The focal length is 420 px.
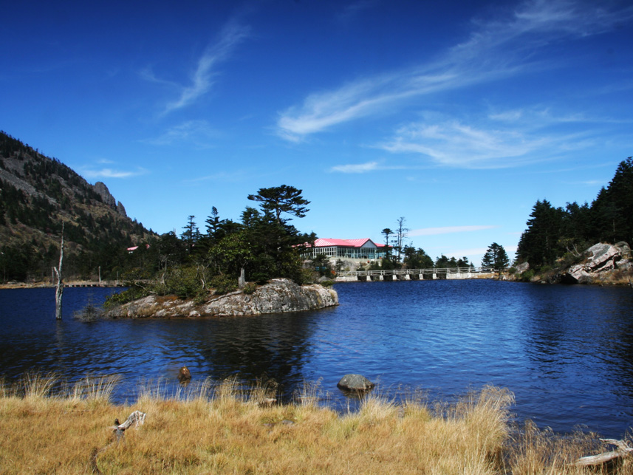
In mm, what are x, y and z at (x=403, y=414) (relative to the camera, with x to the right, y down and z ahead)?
(2727, 5520, 13073)

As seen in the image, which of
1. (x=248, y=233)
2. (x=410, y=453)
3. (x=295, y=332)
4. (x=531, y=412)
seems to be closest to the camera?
(x=410, y=453)

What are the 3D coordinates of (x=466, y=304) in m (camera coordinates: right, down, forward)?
(21.56, 9.71, 59.76)

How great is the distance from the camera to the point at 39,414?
40.3 ft

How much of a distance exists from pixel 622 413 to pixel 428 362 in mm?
10248

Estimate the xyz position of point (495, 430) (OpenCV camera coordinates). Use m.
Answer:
(4.76, 5.14, 11.03)

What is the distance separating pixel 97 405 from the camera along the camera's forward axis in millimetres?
13804

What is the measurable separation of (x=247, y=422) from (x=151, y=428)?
8.01 feet

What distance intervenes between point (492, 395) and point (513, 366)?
8376 millimetres

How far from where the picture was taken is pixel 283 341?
30.6 metres

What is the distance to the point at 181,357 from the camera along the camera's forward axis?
2576 cm

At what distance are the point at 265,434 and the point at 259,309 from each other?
1498 inches

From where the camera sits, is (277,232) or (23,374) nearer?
(23,374)

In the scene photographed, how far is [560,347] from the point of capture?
2700 cm

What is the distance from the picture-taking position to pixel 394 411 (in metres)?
13.0

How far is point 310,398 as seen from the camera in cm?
1496

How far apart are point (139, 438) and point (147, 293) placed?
43.1m

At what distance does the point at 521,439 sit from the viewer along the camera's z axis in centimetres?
1175

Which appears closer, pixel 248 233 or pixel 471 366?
pixel 471 366

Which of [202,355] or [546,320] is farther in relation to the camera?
[546,320]

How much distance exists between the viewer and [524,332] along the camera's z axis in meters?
34.0

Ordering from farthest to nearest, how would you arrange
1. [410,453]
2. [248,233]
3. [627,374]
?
[248,233] → [627,374] → [410,453]

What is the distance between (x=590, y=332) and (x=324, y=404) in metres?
26.5
